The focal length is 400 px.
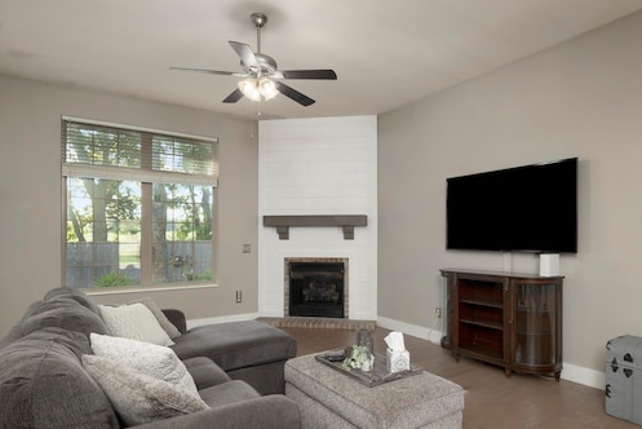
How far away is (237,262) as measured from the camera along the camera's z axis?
578 centimetres

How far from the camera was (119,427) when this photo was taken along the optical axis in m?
1.38

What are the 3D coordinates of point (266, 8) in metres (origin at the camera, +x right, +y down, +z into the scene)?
(-0.39, -1.56, 3.20)

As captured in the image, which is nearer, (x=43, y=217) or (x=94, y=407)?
(x=94, y=407)

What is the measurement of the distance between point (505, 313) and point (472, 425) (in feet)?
3.94

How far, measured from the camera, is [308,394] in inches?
93.5

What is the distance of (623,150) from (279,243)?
4.26 m

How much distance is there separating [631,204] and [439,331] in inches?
94.6

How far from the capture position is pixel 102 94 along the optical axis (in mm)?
5093

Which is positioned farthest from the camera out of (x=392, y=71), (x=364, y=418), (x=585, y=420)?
(x=392, y=71)

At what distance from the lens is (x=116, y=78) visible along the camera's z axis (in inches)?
183

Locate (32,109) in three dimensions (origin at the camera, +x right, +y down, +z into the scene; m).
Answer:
(-3.09, -1.12, 4.75)

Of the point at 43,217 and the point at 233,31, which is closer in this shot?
the point at 233,31

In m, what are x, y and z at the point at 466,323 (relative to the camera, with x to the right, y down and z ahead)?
(1.49, 1.11, 3.91)

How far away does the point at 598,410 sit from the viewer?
2655 millimetres

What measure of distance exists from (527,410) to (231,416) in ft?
7.67

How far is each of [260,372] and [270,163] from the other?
3.62 meters

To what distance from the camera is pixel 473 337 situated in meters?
3.92

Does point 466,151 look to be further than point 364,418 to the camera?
Yes

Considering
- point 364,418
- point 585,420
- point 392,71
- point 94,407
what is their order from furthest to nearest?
point 392,71 > point 585,420 > point 364,418 > point 94,407

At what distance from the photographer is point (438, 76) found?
433 centimetres

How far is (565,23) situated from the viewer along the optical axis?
3180mm

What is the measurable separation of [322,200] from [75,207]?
298cm
